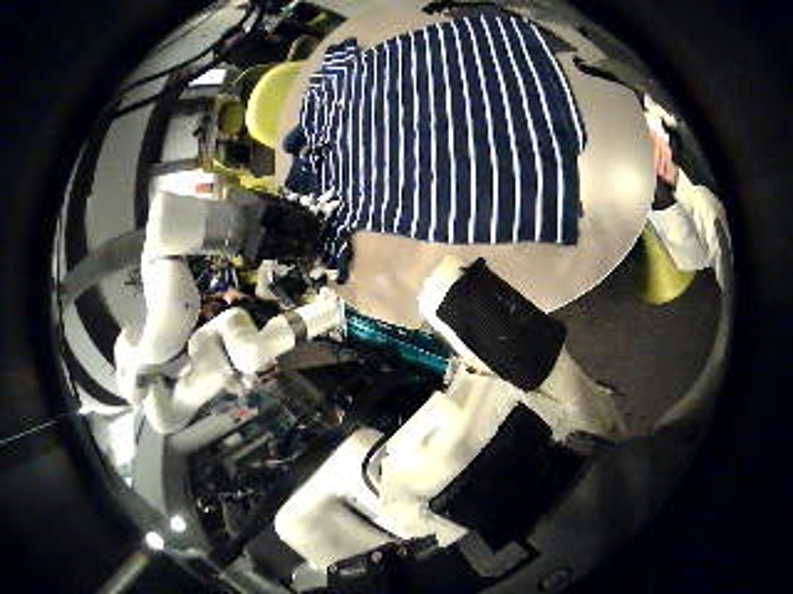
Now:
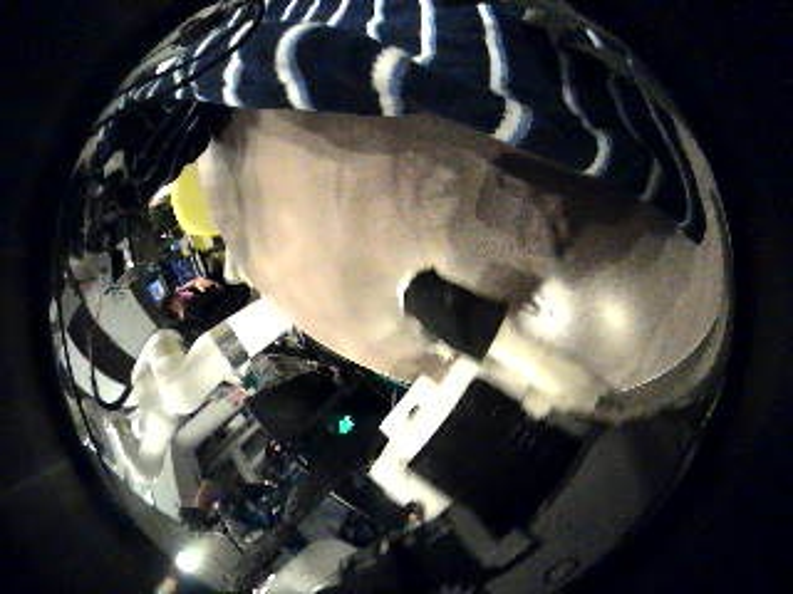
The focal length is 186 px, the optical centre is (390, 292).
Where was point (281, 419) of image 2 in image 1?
[326, 383]
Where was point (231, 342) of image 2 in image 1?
[299, 324]
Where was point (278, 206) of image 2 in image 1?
[367, 242]
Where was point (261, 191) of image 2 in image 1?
[355, 233]
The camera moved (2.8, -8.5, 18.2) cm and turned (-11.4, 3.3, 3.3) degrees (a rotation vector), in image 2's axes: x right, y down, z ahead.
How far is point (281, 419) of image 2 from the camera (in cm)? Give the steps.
In image 1: (326, 383)
Lens distortion: too large to triangulate
Estimated depth ≈ 26.9 cm
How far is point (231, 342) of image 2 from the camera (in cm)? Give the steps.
In image 1: (299, 324)
Lens distortion: too large to triangulate
Estimated depth ≈ 27.1 cm
